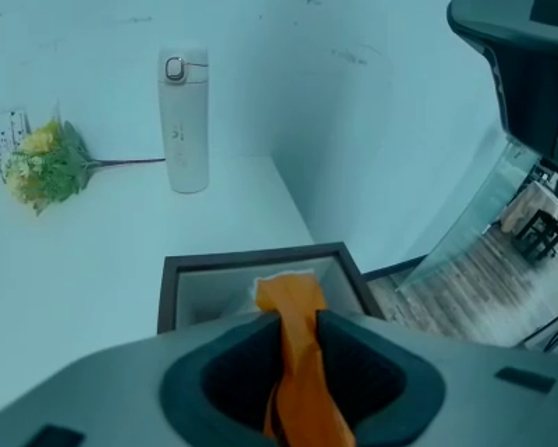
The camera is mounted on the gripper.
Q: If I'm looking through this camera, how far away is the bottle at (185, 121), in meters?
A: 0.230 m
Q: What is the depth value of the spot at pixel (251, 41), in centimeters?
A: 26.9 cm
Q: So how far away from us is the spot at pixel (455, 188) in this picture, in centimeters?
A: 75.5 cm
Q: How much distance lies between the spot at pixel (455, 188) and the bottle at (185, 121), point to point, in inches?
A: 41.5 in
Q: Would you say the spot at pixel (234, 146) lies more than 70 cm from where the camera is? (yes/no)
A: no
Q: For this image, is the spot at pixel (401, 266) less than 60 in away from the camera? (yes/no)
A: yes
